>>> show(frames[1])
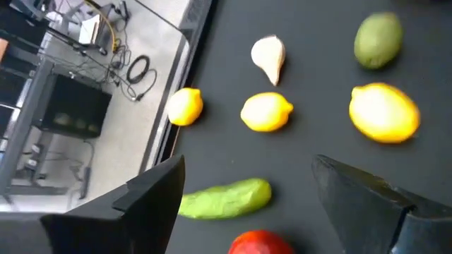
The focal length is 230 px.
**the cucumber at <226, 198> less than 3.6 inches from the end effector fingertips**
No

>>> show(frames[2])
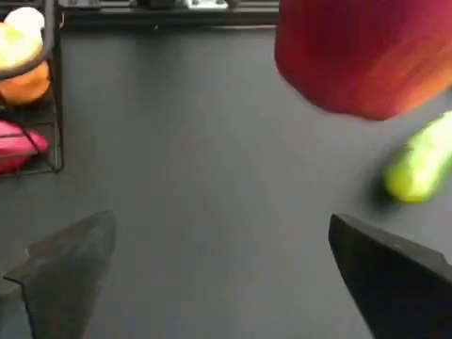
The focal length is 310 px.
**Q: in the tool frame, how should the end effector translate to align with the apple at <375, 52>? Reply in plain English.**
1.6 inches right and 2.3 inches up should do it.

